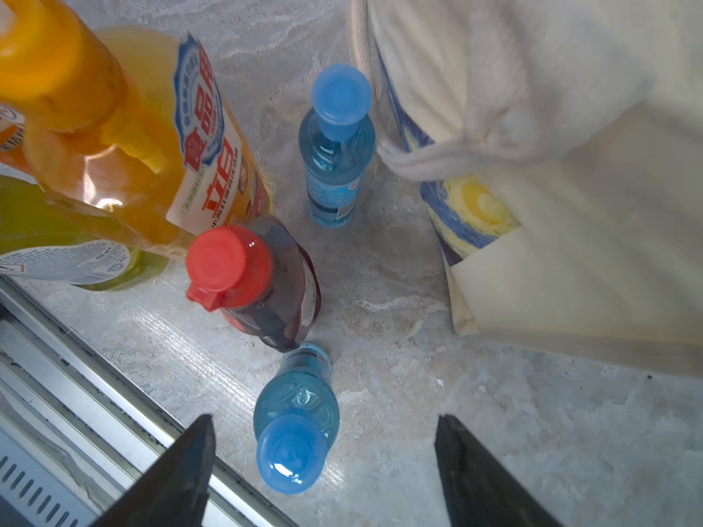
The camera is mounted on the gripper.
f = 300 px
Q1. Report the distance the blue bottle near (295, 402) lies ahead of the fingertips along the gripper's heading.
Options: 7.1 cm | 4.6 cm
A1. 4.6 cm

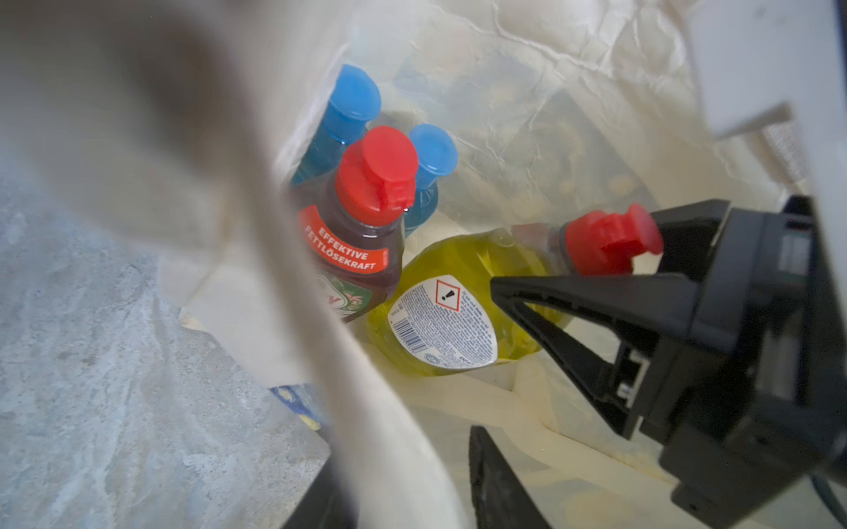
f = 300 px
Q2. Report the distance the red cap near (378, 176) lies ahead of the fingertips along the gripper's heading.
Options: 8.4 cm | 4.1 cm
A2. 4.1 cm

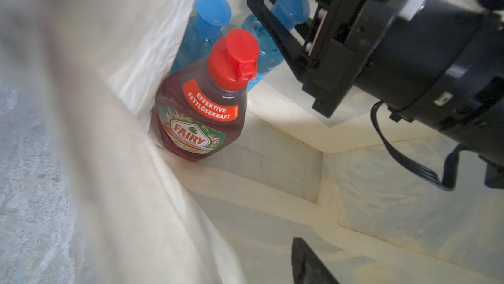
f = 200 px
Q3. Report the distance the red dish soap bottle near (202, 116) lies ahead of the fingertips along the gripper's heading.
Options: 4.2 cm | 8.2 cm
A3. 8.2 cm

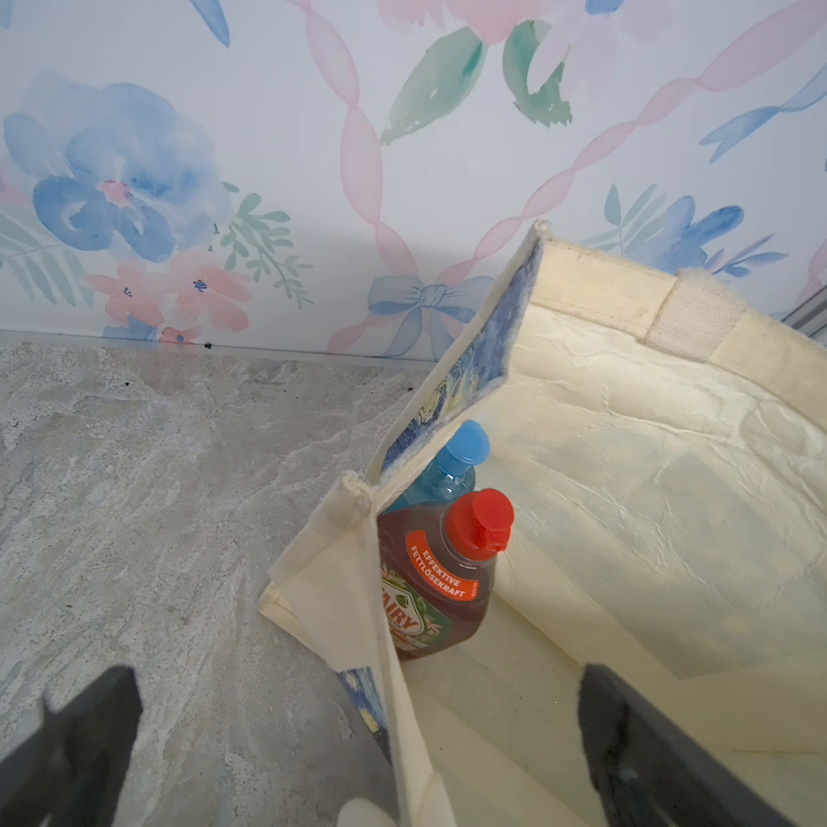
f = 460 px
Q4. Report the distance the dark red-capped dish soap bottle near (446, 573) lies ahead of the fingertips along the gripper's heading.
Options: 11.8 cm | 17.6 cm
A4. 11.8 cm

